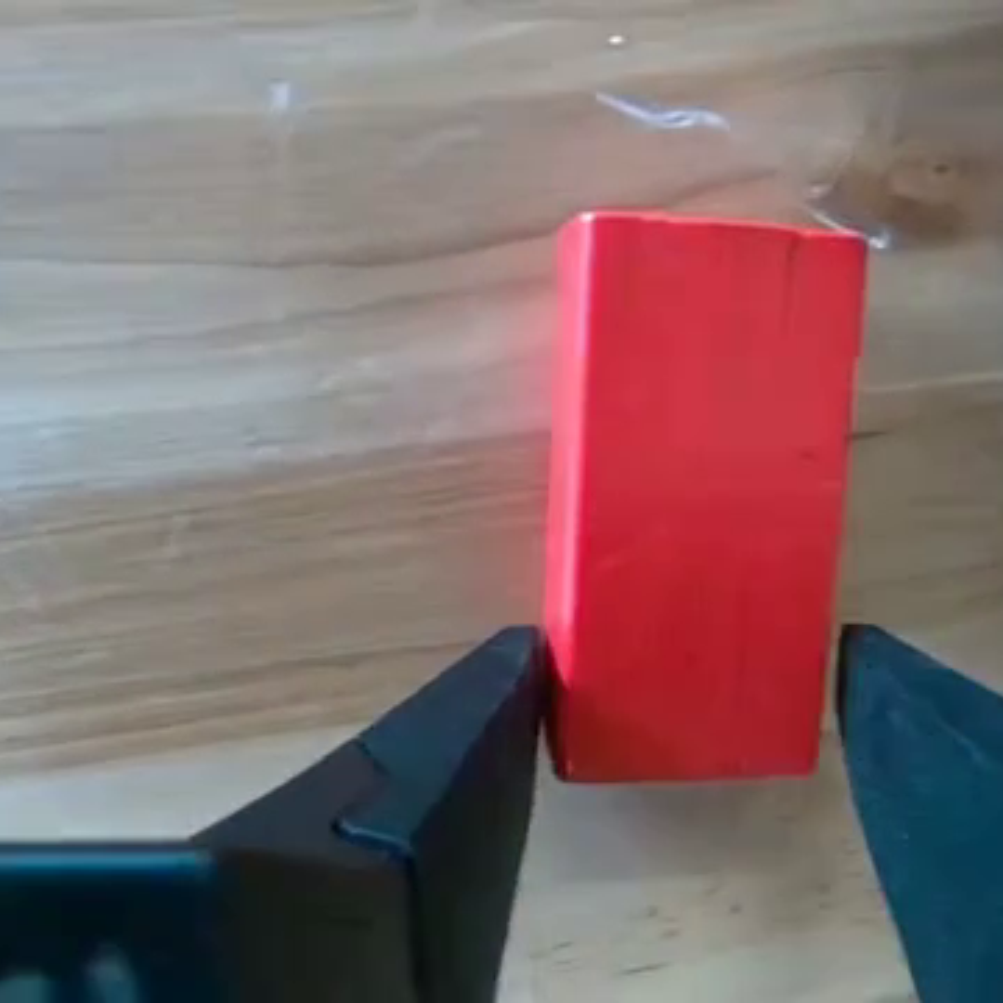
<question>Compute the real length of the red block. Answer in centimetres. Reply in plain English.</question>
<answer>Roughly 5.9 cm at its longest.</answer>
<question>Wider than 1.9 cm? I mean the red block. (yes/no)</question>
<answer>yes</answer>
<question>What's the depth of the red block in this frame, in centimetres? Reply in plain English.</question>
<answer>Its depth is about 9.1 cm.</answer>
